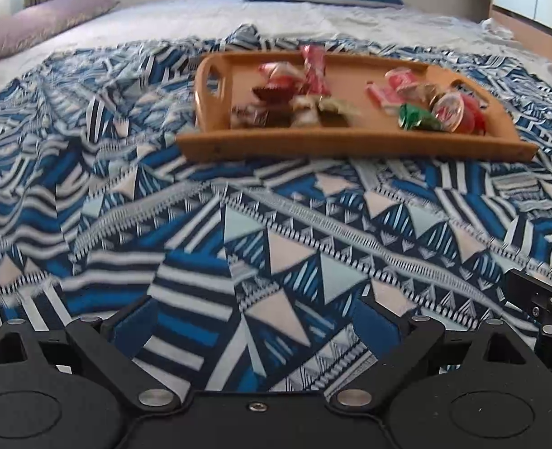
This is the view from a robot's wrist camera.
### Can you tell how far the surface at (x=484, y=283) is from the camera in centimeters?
18.3 centimeters.

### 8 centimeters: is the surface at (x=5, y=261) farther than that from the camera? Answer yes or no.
Yes.

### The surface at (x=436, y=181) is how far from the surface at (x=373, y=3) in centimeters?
117.6 centimeters.

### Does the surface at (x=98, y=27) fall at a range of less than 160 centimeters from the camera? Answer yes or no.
Yes.

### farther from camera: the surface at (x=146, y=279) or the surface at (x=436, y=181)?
The surface at (x=436, y=181).

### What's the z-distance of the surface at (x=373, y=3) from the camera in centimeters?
106.9 centimeters.

